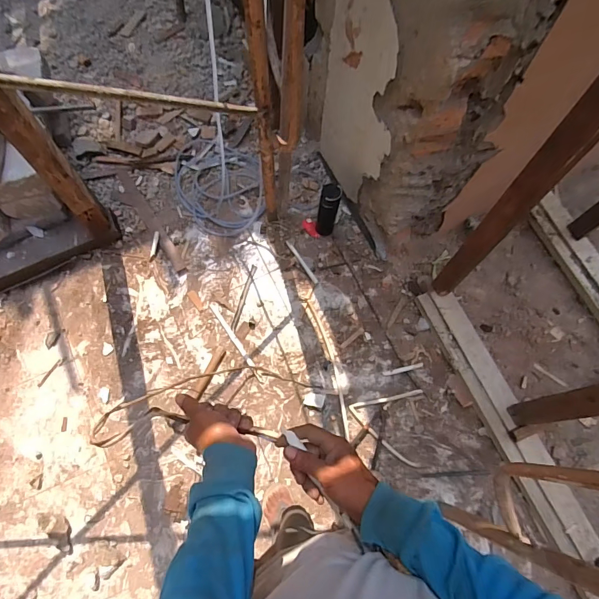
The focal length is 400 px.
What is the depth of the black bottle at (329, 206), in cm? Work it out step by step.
Edges: (333, 182), (323, 236)
Actual span ≈ 19.7 cm
Span in the image = √((333 - 323)² + (236 - 182)²) = 55 px
Distance from the camera = focal length · actual span / span in the image = 400 · 19.7 / 55 = 143.3 cm
